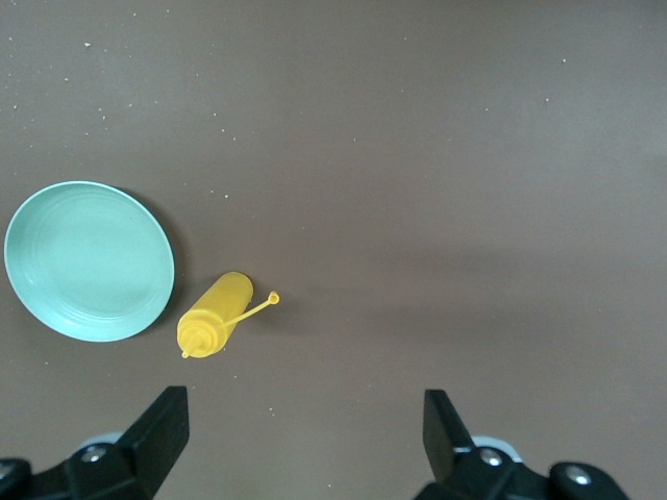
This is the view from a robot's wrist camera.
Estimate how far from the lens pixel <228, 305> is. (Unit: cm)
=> About 40.5cm.
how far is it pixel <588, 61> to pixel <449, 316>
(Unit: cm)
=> About 33.6cm.
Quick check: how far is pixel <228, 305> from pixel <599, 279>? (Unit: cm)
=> About 45.6cm.
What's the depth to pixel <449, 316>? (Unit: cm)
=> About 51.9cm.
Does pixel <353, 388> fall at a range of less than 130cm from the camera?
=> Yep.
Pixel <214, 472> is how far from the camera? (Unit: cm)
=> About 57.2cm.
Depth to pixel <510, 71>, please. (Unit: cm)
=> About 45.4cm.
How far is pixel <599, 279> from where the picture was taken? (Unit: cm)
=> About 51.0cm.
